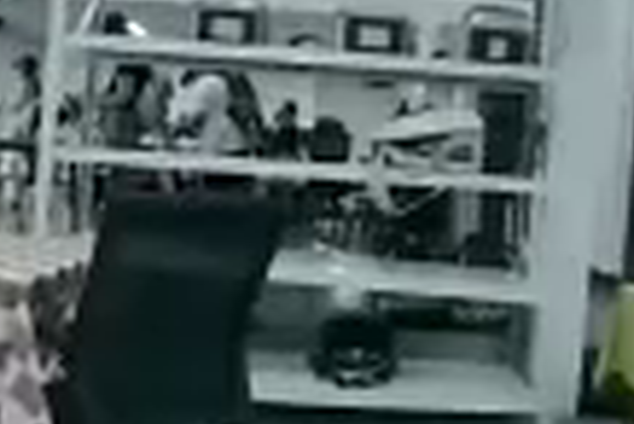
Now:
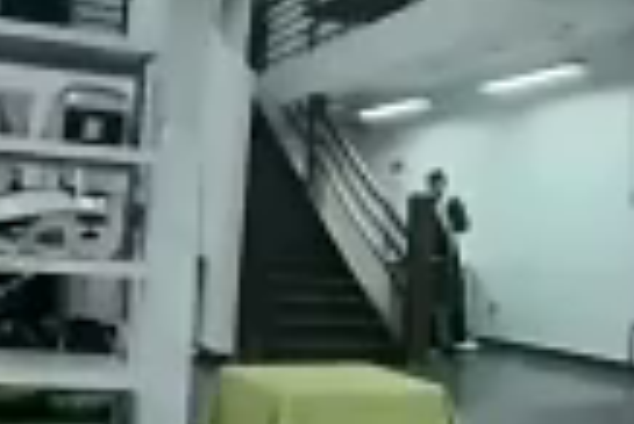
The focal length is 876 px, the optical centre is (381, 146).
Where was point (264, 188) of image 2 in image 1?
out of view
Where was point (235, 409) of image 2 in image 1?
out of view
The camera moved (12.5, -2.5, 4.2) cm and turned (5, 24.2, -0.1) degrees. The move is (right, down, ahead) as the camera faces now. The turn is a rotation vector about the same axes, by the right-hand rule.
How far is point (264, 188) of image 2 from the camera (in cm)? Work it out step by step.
In image 1: out of view, so can't triangulate
Depth ≈ 624.5 cm
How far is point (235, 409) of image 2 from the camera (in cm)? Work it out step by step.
In image 1: out of view, so can't triangulate
Depth ≈ 306.6 cm
